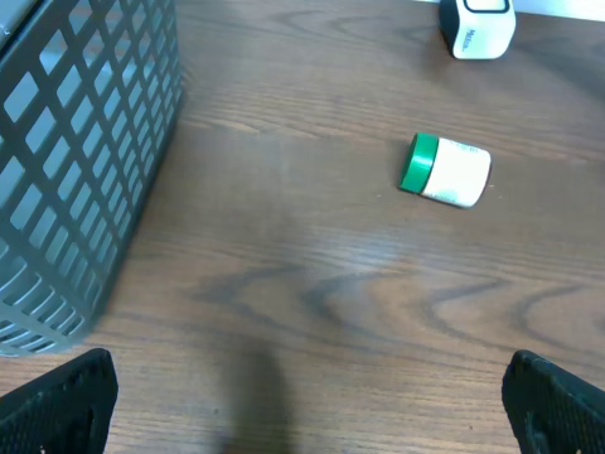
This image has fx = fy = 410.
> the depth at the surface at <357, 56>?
24.0in
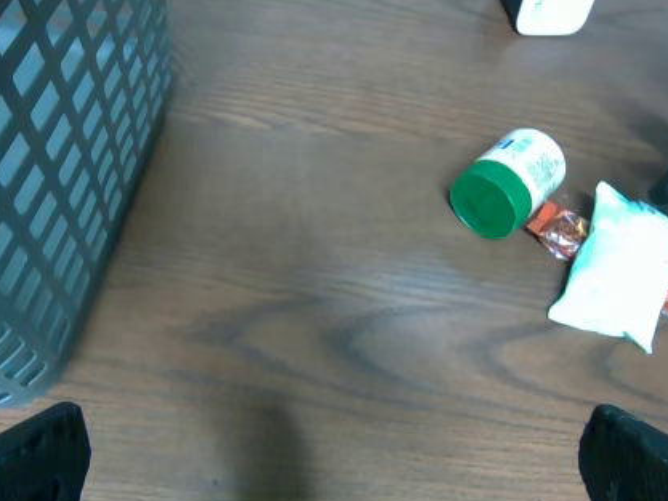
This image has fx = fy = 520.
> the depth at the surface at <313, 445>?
14.5in
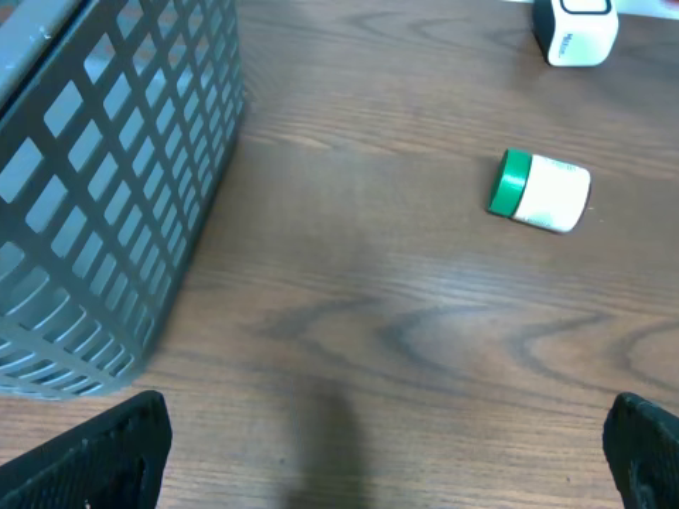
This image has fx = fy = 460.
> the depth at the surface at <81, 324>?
10.7in
